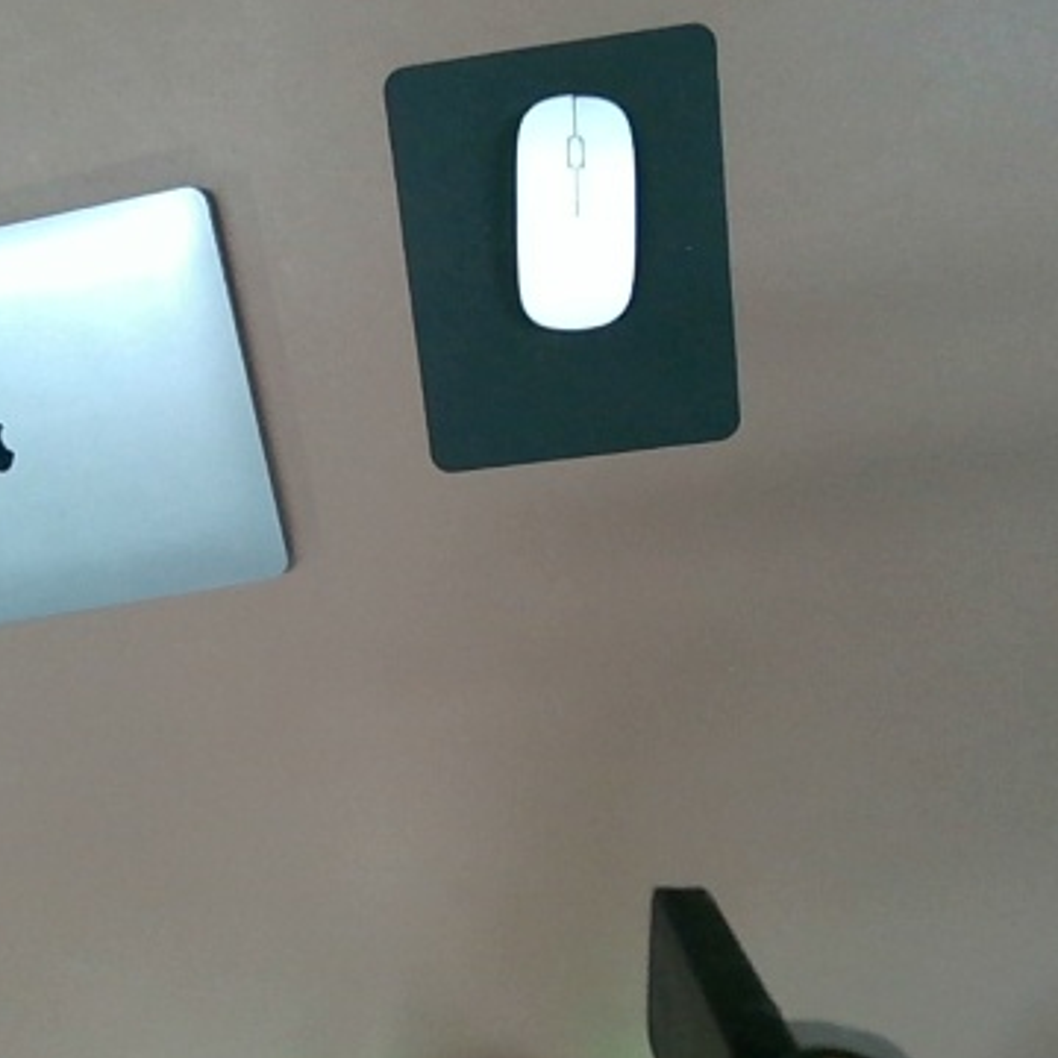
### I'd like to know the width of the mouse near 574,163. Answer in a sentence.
Width-wise, the mouse near 574,163 comes in at 5.9 centimeters.

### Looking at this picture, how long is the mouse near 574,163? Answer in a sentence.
Tip to tip, the mouse near 574,163 measures about 11.4 centimeters.

